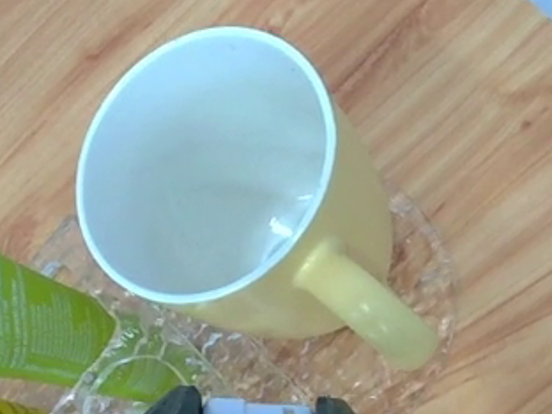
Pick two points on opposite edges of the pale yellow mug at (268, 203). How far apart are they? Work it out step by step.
Physical size ~ 7.8 cm
Edge pixels: (239, 332), (302, 54)
Apparent size = sqrt((302 - 239)**2 + (332 - 54)**2) = 285 px
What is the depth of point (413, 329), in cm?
19.2
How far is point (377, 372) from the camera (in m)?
0.29
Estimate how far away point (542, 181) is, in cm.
27.9
